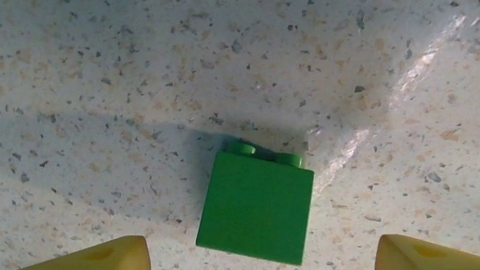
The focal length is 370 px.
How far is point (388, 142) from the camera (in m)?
0.12
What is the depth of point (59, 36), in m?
0.11
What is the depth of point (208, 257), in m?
0.15
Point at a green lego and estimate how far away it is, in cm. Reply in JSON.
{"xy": [257, 206], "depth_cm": 10.9}
